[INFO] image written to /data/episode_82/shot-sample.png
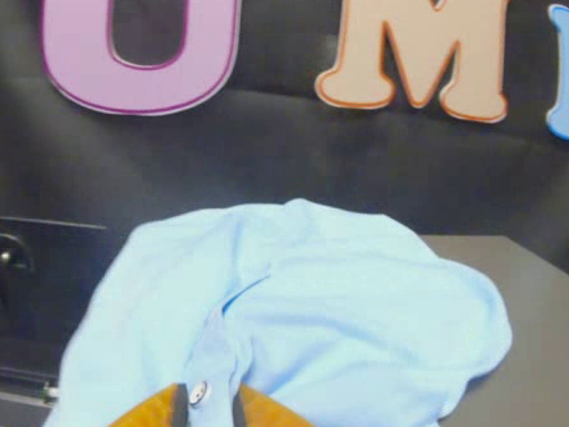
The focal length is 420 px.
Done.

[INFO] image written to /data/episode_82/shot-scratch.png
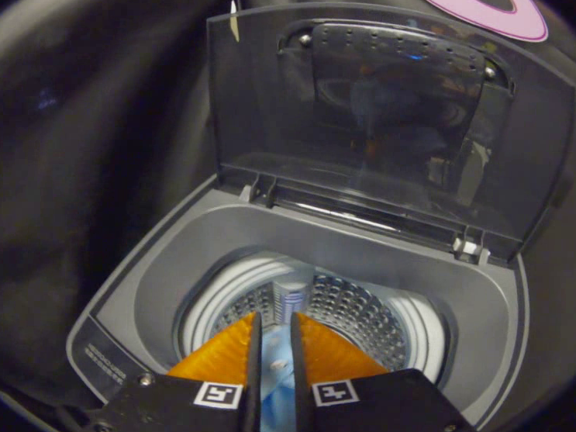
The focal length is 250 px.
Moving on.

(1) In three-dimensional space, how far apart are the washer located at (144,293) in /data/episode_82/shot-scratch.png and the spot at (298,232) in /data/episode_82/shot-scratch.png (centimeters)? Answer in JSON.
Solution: {"answer_cm": 16.4}
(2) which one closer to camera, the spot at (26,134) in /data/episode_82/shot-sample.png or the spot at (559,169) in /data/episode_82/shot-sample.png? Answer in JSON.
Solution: {"answer": "spot at (26,134) in /data/episode_82/shot-sample.png"}
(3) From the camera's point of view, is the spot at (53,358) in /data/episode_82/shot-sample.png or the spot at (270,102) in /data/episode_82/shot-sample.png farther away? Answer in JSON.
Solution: {"answer": "spot at (270,102) in /data/episode_82/shot-sample.png"}
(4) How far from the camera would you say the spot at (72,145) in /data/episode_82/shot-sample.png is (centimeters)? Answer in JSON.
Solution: {"answer_cm": 52.1}
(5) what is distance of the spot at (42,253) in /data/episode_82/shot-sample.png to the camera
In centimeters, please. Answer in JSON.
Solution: {"answer_cm": 32.6}
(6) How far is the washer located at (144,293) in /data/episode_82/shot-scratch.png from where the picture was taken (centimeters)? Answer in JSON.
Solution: {"answer_cm": 18.8}
